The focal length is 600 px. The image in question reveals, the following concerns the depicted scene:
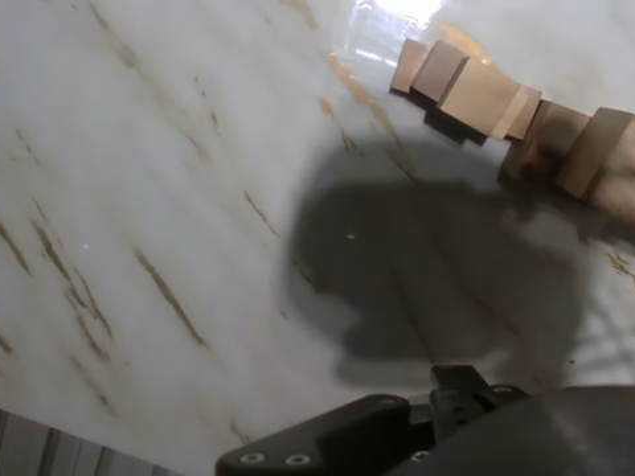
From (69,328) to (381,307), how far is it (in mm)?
238

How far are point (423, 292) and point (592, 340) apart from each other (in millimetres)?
127

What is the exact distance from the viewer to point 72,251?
450 millimetres

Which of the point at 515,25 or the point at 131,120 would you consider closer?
the point at 515,25

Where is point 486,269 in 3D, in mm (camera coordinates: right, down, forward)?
(120, 22, 418)

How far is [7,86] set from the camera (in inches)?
16.59

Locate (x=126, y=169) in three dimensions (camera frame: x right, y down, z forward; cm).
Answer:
(-13.3, -4.8, 42.8)

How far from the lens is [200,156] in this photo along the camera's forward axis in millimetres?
419

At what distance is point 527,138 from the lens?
1.162ft

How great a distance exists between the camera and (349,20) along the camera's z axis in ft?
1.257

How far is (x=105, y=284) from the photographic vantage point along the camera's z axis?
0.454 m

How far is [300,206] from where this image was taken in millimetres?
421

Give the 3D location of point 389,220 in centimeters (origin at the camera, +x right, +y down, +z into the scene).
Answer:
(5.0, -1.3, 41.6)

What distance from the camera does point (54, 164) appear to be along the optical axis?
1.421 feet

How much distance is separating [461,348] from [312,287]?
0.388 feet

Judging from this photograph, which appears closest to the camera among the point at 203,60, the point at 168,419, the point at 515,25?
the point at 515,25

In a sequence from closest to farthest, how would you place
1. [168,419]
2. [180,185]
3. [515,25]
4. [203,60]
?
[515,25]
[203,60]
[180,185]
[168,419]

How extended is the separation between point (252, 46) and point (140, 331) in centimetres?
22.5

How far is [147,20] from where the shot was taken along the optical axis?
39.8cm

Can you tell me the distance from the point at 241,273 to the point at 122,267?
0.088m

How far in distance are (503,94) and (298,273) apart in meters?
0.198

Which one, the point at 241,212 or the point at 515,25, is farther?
the point at 241,212

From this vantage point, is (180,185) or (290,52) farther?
(180,185)
